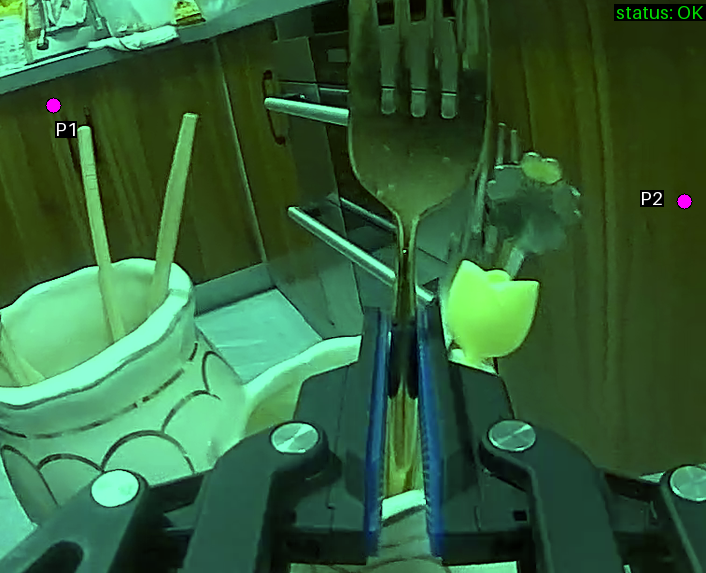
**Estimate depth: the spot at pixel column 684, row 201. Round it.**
13 inches.

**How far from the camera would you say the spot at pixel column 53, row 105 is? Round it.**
49 inches.

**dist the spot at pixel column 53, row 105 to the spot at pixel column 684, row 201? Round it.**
55 inches.

